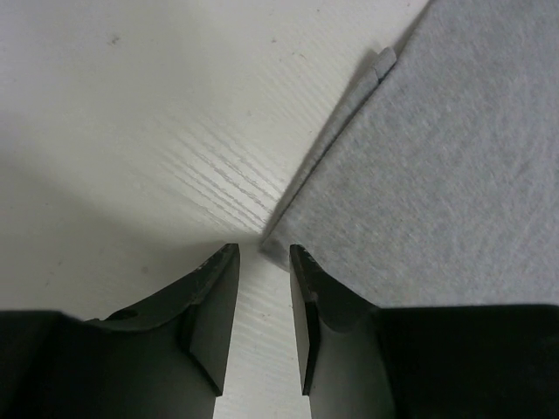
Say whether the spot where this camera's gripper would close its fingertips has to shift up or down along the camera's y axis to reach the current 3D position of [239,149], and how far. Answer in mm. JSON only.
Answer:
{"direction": "up", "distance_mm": 45}

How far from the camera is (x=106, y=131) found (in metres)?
0.125

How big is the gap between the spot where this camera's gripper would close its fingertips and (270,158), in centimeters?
4.3

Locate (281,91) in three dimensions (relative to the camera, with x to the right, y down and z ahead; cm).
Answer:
(0.4, -5.7, 15.7)

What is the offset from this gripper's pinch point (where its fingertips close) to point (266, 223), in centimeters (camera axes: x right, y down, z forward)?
(0.2, -1.2, 1.1)

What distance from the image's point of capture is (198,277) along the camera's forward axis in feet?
0.340

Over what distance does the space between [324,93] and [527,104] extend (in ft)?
0.620

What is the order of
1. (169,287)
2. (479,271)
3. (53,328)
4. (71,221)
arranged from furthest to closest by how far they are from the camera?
1. (479,271)
2. (71,221)
3. (169,287)
4. (53,328)

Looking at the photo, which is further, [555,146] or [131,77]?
[555,146]

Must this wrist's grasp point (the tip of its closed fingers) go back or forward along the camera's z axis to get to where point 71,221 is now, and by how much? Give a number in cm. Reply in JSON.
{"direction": "back", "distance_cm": 2.7}

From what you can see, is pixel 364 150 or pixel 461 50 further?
pixel 461 50

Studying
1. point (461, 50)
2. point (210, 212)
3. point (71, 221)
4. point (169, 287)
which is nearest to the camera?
point (169, 287)

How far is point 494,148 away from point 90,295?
26.6cm

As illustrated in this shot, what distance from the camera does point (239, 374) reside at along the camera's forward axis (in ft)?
0.535

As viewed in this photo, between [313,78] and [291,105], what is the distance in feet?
0.061

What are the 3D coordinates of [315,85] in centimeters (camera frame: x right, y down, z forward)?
(2.1, -6.2, 16.5)

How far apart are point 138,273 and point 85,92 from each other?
0.230 feet

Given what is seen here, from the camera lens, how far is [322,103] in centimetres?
16.8

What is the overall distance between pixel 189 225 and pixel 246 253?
0.098 ft

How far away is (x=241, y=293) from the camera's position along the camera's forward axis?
0.520 ft

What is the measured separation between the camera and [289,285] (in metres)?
0.171

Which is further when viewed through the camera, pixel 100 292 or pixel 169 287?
pixel 100 292

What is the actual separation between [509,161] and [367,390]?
10.69 inches

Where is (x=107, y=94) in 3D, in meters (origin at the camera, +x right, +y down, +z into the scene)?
(-0.061, -0.044, 0.124)

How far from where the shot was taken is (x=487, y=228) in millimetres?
248

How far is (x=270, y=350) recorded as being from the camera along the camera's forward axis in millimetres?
170

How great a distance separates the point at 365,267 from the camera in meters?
0.193
